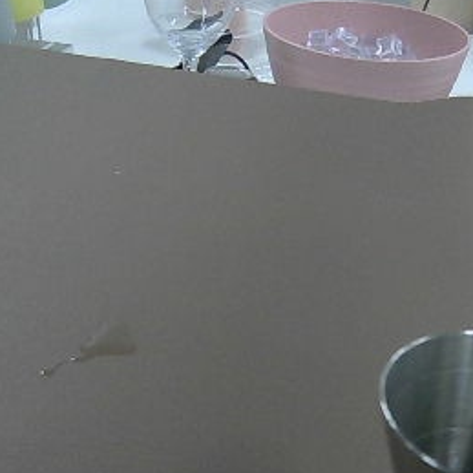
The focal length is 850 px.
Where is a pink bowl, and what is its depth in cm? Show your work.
Location: (409, 75)
Endpoints: (265, 36), (463, 61)
Apparent size = sqrt((463 - 265)^2 + (61 - 36)^2) = 200 px
True size ≈ 17.7 cm
Depth = focal length * true size / apparent size = 850 * 17.7 / 200 = 75.2 cm
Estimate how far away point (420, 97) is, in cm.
75.3
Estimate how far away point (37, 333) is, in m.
0.36
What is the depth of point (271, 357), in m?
0.36
